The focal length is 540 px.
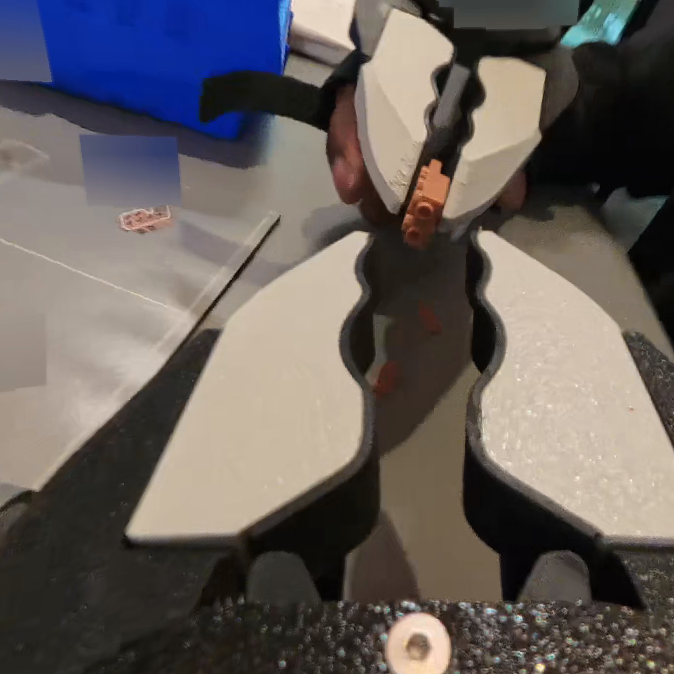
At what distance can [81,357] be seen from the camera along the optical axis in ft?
0.661

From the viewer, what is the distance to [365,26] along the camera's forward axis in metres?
0.181

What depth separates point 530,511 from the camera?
0.215 feet

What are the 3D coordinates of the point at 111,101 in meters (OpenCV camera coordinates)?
(-0.123, -0.134, 0.317)

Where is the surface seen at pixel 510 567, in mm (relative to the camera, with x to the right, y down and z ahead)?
(62, 80, 189)

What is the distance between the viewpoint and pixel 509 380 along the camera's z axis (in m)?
0.081

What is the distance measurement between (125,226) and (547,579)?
0.237 metres

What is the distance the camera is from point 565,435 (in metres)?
0.072

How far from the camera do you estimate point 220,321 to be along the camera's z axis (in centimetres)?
23.4

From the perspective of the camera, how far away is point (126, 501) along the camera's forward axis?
0.073 metres

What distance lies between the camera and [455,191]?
15.3 cm

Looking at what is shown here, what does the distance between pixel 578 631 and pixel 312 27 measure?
49.8cm

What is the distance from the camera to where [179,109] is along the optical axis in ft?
1.044

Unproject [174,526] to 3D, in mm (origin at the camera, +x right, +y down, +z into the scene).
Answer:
(-18, 22, 70)
